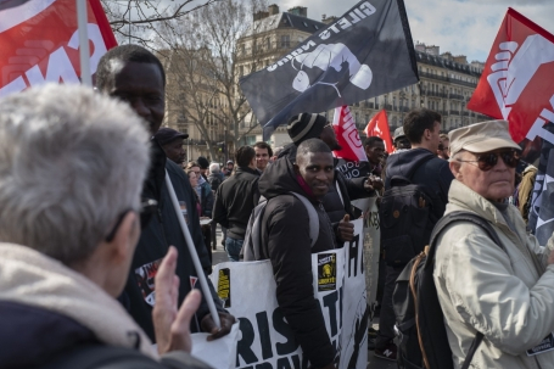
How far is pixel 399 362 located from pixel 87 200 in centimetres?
226

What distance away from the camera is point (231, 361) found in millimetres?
2475

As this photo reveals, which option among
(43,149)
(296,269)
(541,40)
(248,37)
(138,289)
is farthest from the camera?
(248,37)

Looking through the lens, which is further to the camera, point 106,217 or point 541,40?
point 541,40

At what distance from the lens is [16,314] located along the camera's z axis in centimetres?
85

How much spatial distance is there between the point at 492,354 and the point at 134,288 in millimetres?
1365

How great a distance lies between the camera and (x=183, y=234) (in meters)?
2.44

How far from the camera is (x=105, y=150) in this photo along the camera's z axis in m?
0.99

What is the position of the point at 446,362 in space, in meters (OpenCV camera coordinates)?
(0.71, 0.74, 2.50)

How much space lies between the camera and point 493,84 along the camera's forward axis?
3.88 meters

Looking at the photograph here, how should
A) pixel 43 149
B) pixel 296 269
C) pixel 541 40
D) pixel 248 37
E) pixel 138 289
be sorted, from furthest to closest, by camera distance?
pixel 248 37 → pixel 541 40 → pixel 296 269 → pixel 138 289 → pixel 43 149

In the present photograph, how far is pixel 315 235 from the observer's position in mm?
3352

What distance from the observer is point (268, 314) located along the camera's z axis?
3.13 metres

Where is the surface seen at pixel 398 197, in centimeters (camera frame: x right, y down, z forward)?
(99, 11, 491)

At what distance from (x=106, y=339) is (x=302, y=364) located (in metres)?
2.42

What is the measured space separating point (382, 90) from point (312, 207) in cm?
256

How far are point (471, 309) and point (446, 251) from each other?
0.26 m

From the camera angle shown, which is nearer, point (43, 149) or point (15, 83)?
point (43, 149)

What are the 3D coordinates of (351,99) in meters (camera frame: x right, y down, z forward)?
(0.68, -0.78, 5.58)

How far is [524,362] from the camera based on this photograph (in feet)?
7.55

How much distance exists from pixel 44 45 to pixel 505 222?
2.05 meters

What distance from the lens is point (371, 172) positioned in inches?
298

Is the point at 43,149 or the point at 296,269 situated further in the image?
the point at 296,269
